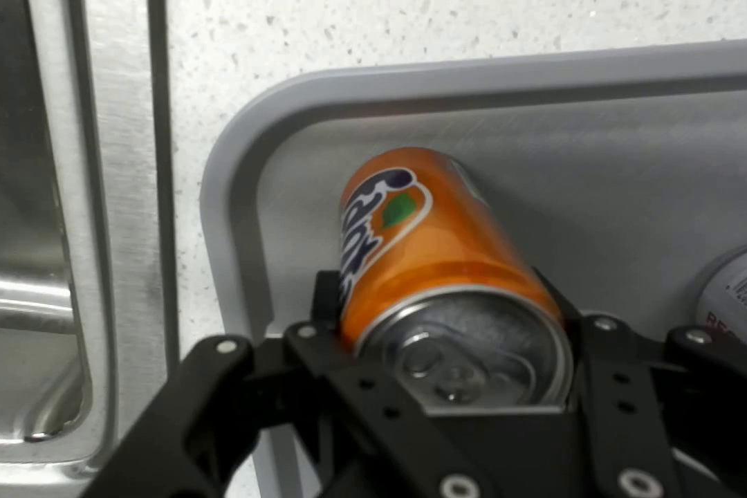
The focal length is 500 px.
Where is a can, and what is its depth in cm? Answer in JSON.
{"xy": [450, 312], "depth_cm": 12.3}
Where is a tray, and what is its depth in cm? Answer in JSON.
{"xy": [610, 144], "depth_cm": 19.9}
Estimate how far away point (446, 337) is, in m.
0.12
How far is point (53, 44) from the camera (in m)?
0.19
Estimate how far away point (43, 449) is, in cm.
29.3
